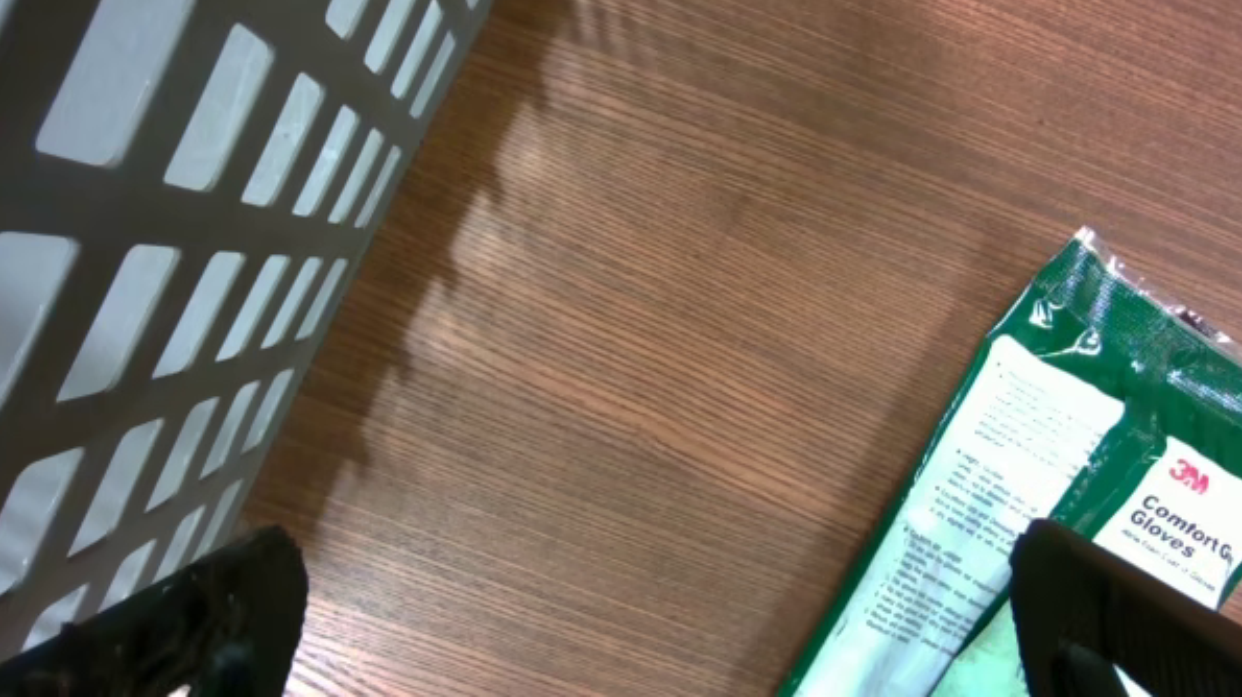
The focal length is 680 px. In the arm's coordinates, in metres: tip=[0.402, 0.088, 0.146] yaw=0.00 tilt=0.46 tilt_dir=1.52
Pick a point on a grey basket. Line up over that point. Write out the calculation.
Grey basket: pixel (220, 78)
Where the gripper would land: (644, 415)
Gap right in the image ≈ -0.067 m
Gap up in the image ≈ 0.070 m
Image right, in the arm's axes = (cos(yaw), sin(yaw)) = (cos(0.00), sin(0.00)) = (1.000, 0.000)
Image up, in the arm's axes = (-sin(yaw), cos(yaw)) = (0.000, 1.000)
Move = gap right × image right + gap up × image up = -0.067 × (1.000, 0.000) + 0.070 × (0.000, 1.000) = (-0.067, 0.070) m
Target = tip + move = (0.402, 0.088) + (-0.067, 0.070) = (0.335, 0.158) m
Length of the move = √((-0.067)² + 0.070²) = 0.097 m
Lined up already (within 0.02 m)? 0.097 ≥ 0.02, so no
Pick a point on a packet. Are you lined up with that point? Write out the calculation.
Packet: pixel (1113, 433)
Where the gripper would land: (644, 415)
Gap right in the image ≈ 0.169 m
Gap up in the image ≈ -0.002 m
Image right, in the arm's axes = (cos(yaw), sin(yaw)) = (cos(0.00), sin(0.00)) = (1.000, 0.000)
Image up, in the arm's axes = (-sin(yaw), cos(yaw)) = (0.000, 1.000)
Move = gap right × image right + gap up × image up = 0.169 × (1.000, 0.000) + (-0.002) × (0.000, 1.000) = (0.169, -0.002) m
Target = tip + move = (0.402, 0.088) + (0.169, -0.002) = (0.571, 0.086) m
Length of the move = √(0.169² + (-0.002)²) = 0.169 m
Lined up (within 0.02 m)? 0.169 ≥ 0.02, so no
